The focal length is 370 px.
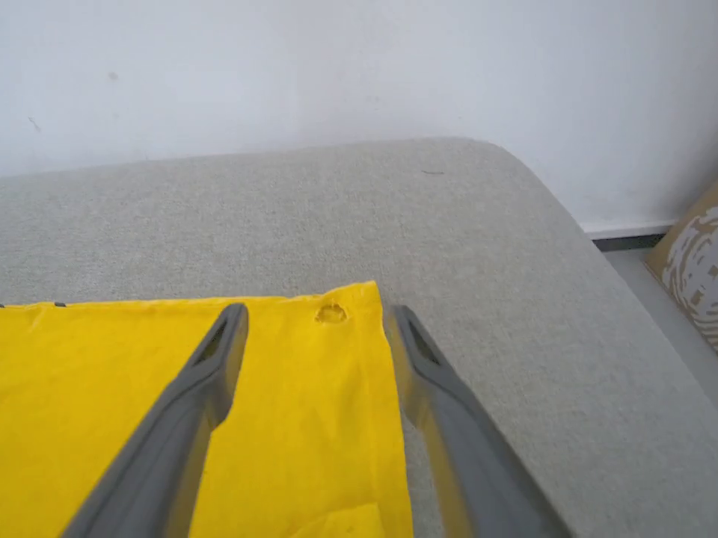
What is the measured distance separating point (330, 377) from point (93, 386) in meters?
0.134

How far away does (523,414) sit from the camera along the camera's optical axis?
21.1cm

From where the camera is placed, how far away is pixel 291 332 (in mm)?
222

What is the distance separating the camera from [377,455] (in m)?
0.185

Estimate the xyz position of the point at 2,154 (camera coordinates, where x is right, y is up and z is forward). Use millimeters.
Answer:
(-489, 159, 442)

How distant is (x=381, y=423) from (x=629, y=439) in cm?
13.8

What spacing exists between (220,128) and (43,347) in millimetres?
360

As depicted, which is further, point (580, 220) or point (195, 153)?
point (580, 220)

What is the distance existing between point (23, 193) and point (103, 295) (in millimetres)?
201

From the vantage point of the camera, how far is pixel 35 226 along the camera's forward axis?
283mm

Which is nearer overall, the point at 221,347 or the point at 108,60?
the point at 221,347

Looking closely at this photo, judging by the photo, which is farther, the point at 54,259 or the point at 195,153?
the point at 195,153

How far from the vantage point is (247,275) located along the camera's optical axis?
0.252 m

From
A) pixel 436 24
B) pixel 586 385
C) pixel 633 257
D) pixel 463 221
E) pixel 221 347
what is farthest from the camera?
pixel 633 257

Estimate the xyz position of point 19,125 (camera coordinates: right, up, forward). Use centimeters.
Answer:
(-43.8, 18.6, 41.8)

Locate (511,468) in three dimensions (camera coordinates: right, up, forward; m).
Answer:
(0.026, -0.034, 0.065)

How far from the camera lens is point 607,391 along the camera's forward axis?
229 mm

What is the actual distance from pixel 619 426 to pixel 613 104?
19.81 inches

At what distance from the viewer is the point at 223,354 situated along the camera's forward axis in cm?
8.3

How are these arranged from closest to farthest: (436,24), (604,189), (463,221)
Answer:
(463,221) → (436,24) → (604,189)

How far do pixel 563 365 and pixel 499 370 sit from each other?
0.042 metres

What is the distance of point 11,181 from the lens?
0.339m

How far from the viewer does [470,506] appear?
61mm
